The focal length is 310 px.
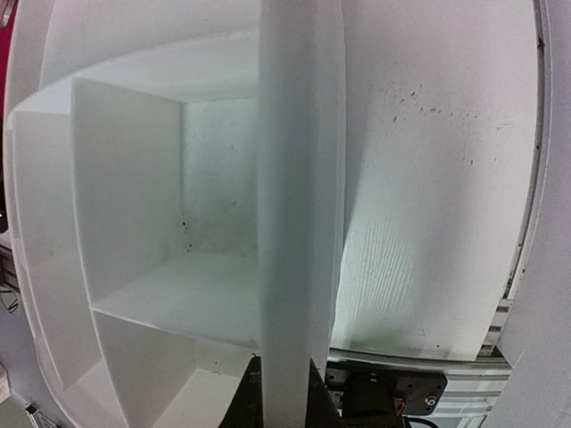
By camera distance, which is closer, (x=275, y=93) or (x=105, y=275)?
(x=275, y=93)

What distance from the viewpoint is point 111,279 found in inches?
7.54

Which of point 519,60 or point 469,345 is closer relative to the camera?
point 519,60

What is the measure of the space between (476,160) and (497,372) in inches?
10.77

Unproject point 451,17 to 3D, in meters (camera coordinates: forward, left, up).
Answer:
(0.246, -0.187, 0.215)

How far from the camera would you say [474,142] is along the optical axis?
270 millimetres

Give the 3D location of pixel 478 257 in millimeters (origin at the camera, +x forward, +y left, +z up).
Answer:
(290, -223, -47)

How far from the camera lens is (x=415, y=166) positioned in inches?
11.39

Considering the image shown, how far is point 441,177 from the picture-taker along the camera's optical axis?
285mm

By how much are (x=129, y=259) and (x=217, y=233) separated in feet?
0.40

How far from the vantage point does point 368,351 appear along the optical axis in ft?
1.11

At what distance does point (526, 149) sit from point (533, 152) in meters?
0.01

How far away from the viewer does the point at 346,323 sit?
1.103 ft

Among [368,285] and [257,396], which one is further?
[368,285]

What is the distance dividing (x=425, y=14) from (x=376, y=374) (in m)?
0.41

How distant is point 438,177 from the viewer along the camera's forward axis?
0.938 ft

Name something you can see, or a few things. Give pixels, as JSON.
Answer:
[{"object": "drawer organizer", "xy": [215, 295]}]

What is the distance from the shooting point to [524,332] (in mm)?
269
